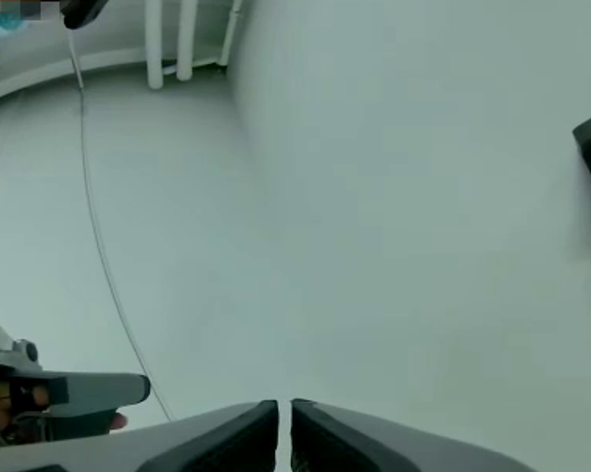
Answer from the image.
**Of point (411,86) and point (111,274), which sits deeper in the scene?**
Point (111,274)

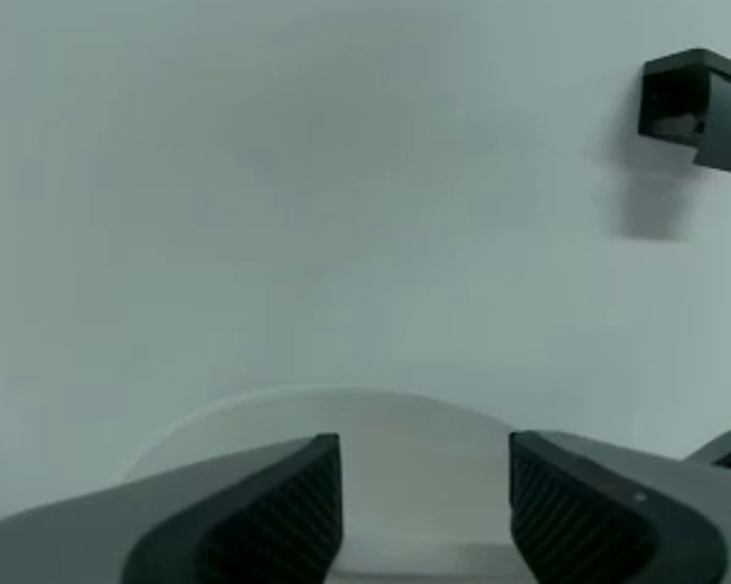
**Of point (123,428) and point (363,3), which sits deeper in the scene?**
Point (123,428)

